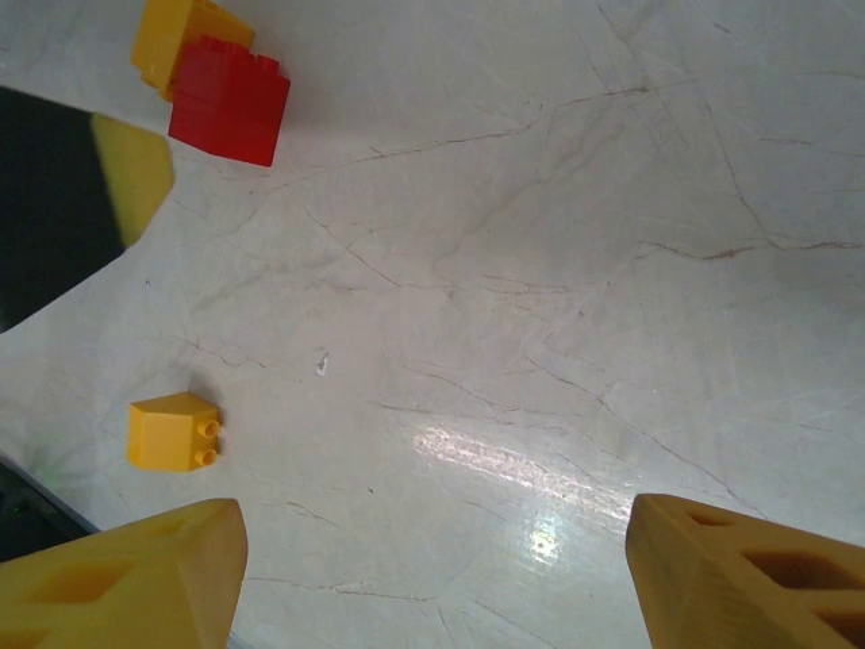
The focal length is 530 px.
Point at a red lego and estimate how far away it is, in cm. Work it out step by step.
Location: (230, 91)
Opposite edges: (174, 87), (283, 112)
Span in pixels = √((283 − 174)² + (112 − 87)²) = 112 px
Real span ≈ 4.5 cm
Depth = focal length × real span / span in pixels = 530 × 4.5 / 112 = 21.3 cm
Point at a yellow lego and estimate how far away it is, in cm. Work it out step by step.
Location: (176, 426)
Opposite edges: (130, 431), (218, 431)
Span in pixels = 218 − 130 = 88 px
Real span ≈ 4.1 cm
Depth = focal length × real span / span in pixels = 530 × 4.1 / 88 = 24.7 cm
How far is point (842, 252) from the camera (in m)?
0.134
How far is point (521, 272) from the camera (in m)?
0.181
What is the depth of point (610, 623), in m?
0.174
